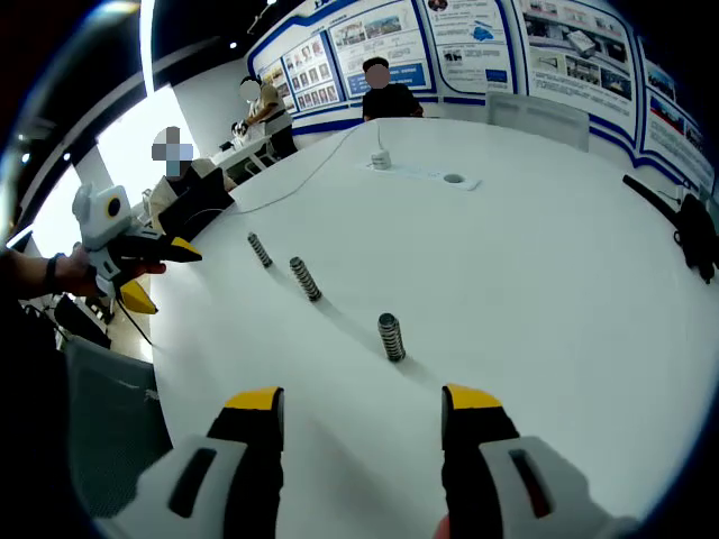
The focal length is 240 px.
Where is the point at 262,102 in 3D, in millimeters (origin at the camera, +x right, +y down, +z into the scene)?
(-994, -1724, 1683)

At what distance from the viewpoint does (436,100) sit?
164.8cm

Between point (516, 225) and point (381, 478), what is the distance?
33.1cm

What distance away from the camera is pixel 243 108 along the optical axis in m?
3.258

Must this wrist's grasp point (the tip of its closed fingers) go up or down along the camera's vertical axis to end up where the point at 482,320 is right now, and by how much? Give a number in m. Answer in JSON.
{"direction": "up", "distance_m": 0.023}

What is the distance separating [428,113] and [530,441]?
8.127ft

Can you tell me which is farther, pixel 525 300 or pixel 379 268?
pixel 379 268

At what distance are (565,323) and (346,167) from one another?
544mm

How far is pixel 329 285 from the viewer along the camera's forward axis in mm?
274

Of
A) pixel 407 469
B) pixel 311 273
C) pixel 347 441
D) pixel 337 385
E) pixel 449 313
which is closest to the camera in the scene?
pixel 407 469

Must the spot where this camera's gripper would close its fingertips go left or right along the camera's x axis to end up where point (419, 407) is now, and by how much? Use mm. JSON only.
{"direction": "right", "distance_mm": 39}

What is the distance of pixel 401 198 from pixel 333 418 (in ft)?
1.097

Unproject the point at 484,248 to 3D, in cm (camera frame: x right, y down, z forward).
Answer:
(14.6, -3.6, 25.8)

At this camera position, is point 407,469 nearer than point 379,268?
Yes

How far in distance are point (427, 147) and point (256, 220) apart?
1.518 feet

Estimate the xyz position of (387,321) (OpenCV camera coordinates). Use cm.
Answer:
(1.6, 2.9, 15.8)

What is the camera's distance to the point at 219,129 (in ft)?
10.358

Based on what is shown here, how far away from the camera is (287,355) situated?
22.1 centimetres

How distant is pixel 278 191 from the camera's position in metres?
0.542

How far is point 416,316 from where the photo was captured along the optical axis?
0.220 m

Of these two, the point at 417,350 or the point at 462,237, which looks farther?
the point at 462,237

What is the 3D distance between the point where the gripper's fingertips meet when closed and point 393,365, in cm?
7.1

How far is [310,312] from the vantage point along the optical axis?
0.253 m

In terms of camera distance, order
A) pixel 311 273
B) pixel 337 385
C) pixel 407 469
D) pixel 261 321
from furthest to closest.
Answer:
pixel 311 273
pixel 261 321
pixel 337 385
pixel 407 469

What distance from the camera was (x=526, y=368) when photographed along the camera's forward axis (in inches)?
6.11

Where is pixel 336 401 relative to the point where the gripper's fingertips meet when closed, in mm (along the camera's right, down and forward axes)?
(-27, 42, 54)

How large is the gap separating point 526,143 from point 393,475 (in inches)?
32.16
